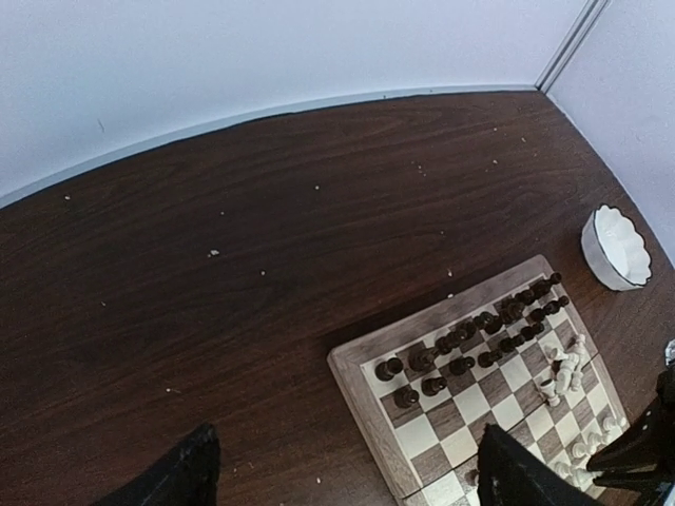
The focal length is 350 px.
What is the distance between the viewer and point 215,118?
0.435m

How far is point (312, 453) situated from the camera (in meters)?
0.275

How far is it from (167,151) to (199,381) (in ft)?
0.924

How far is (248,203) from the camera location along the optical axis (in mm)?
376

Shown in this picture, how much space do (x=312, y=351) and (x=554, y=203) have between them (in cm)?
42.3

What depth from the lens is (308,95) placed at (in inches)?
18.83

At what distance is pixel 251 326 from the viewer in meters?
0.317

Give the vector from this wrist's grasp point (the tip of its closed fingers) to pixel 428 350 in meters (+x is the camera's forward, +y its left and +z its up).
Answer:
(0.186, -0.065, -0.017)

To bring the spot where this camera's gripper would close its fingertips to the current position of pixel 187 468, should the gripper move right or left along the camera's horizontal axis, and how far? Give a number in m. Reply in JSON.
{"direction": "left", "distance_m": 0.040}

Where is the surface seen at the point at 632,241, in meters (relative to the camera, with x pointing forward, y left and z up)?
(0.448, -0.460, 0.036)

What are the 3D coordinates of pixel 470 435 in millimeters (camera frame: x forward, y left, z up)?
(281, -110, -154)

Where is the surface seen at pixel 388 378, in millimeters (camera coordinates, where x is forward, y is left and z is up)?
(288, -35, -97)

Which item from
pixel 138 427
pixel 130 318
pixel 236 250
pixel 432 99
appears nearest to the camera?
pixel 138 427

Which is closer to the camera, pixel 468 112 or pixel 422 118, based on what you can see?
pixel 422 118

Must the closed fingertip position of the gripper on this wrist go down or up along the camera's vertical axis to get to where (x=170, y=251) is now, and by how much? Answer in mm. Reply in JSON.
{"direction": "up", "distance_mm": 66}

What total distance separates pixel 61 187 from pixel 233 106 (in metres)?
0.253

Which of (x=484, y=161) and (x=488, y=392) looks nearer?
(x=488, y=392)

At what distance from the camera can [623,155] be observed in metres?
0.581

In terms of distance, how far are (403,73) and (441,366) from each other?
457 mm

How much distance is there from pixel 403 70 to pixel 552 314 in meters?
0.427

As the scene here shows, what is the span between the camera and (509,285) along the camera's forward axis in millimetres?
363

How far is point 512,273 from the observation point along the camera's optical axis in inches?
14.60

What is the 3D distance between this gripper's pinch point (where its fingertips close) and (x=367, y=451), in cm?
22.2

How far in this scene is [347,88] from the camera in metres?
0.499

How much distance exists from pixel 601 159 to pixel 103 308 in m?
0.863

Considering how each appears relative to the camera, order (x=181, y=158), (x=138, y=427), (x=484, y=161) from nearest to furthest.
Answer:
1. (x=138, y=427)
2. (x=181, y=158)
3. (x=484, y=161)

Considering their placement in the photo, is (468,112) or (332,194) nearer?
(332,194)
